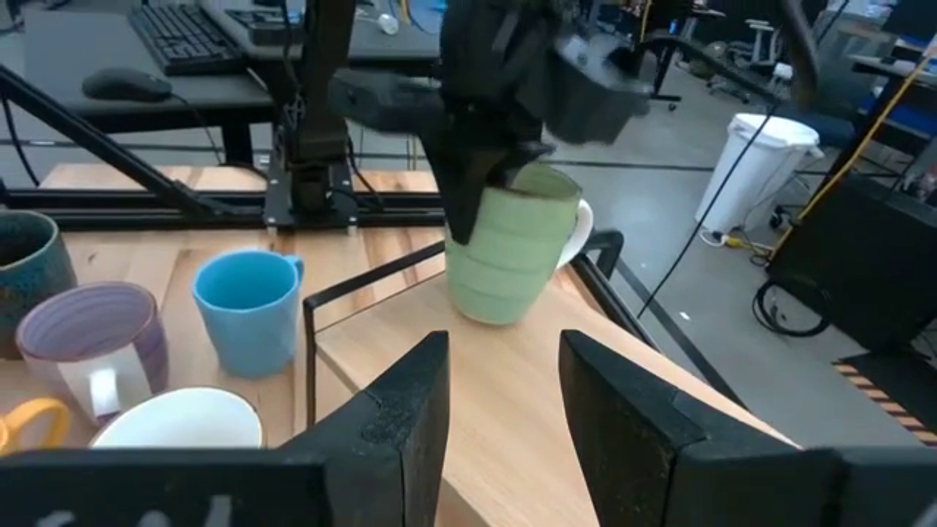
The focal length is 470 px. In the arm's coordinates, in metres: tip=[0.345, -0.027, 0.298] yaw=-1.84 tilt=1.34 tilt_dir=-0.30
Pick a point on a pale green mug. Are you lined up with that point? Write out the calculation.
Pale green mug: at (504, 256)
Where the gripper would land if it went straight down: below the picture
Offset right in the picture: about 0.029 m
Offset up in the picture: about 0.182 m
Picture right, in the arm's axes = (cos(yaw), sin(yaw)) = (cos(-1.84), sin(-1.84)) = (-0.266, -0.964)
Picture up, in the arm's axes = (-sin(yaw), cos(yaw)) = (0.964, -0.266)
Move = offset right * picture right + offset up * picture up = 0.029 * (-0.266, -0.964) + 0.182 * (0.964, -0.266) = (0.168, -0.076) m
New position = tip + move = (0.345, -0.027) + (0.168, -0.076) = (0.513, -0.103) m
Length of the move = sqrt(0.168^2 + (-0.076)^2) = 0.184 m
Lined up (within 0.02 m)? 0.184 >= 0.02, so no
